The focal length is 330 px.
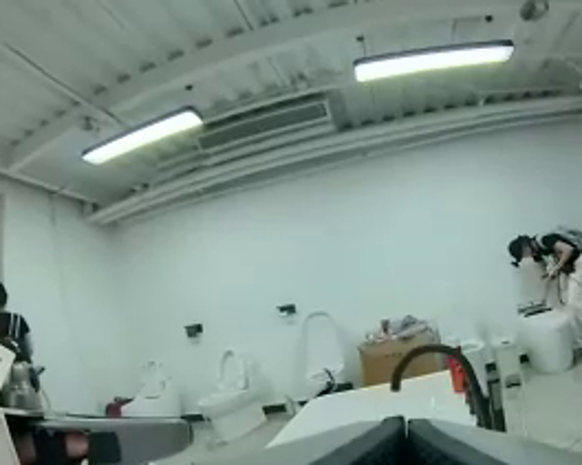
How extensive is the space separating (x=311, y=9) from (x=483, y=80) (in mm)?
2518

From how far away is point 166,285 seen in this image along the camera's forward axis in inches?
206.80

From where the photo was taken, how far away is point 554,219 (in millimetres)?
3662

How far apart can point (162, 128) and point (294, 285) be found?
2.51 meters

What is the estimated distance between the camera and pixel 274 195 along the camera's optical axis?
4.94 metres

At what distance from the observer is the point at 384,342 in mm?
3319

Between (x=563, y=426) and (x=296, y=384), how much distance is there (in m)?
3.33

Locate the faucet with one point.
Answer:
(444,358)

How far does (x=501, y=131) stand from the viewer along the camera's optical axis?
13.398 ft

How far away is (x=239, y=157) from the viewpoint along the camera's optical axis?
4.55 meters

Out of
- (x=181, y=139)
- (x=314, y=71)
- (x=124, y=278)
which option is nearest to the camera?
(x=314, y=71)

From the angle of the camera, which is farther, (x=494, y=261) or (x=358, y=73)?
(x=494, y=261)

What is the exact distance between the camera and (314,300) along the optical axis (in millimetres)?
4502

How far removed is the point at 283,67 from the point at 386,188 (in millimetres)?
2069

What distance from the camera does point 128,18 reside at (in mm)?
2704

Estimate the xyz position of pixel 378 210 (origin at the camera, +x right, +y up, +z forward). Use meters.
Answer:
(1.158, 0.305, 4.441)

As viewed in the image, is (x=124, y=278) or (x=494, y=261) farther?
(x=124, y=278)

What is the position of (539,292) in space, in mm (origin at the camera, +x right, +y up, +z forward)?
(3183, -809, 3537)
